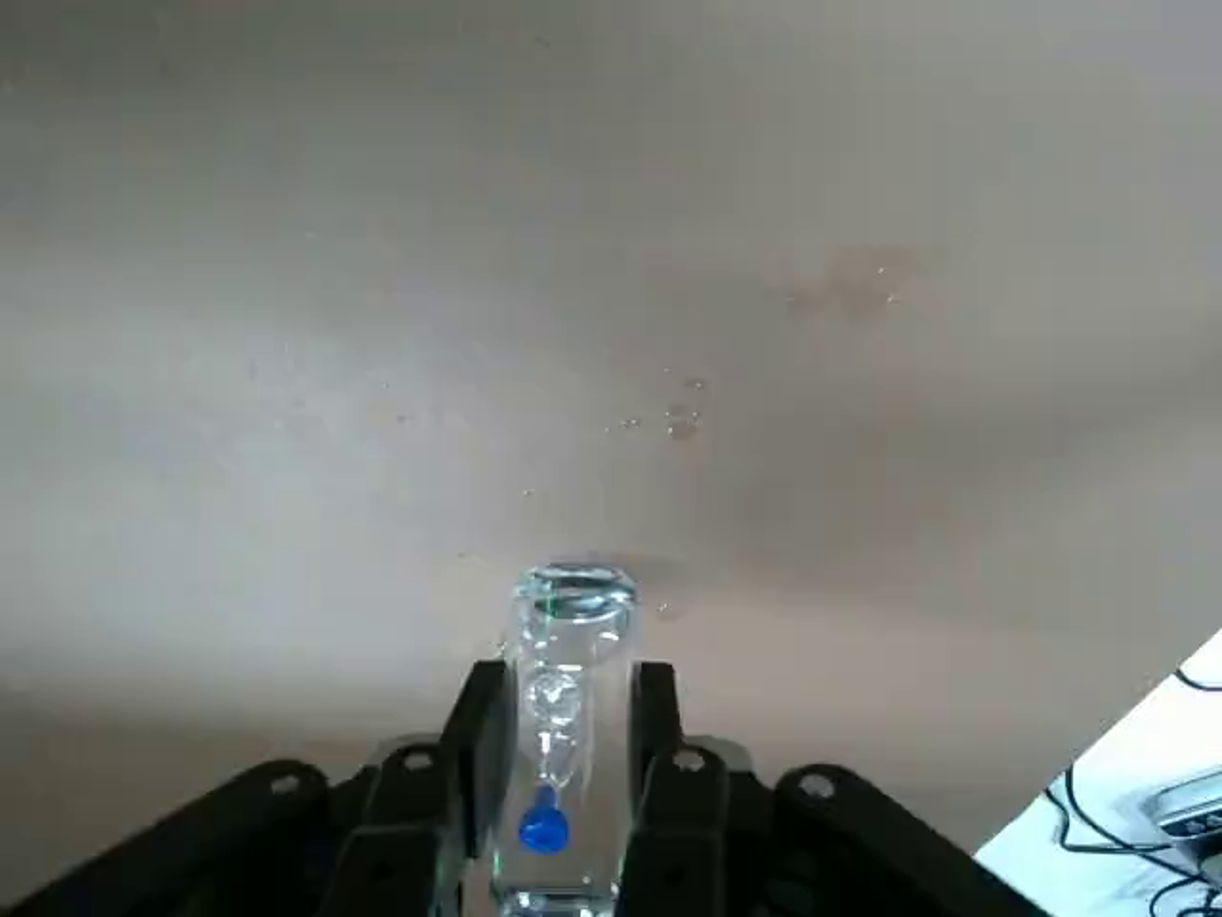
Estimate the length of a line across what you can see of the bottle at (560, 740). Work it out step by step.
Physical size ≈ 1.8 cm
Edges: (517, 738), (624, 744)
Size in the image = √((624 - 517)² + (744 - 738)²) = 107 px
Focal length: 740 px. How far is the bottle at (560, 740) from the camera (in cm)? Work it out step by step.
Depth = focal length × physical size / size in the image = 740 × 1.8 / 107 = 12.4 cm
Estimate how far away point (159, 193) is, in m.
0.260
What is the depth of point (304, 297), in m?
0.286
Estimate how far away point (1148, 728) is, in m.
0.505
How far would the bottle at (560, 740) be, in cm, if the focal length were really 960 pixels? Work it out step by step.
Depth = focal length × physical size / size in the image = 960 × 1.8 / 107 = 16.1 cm
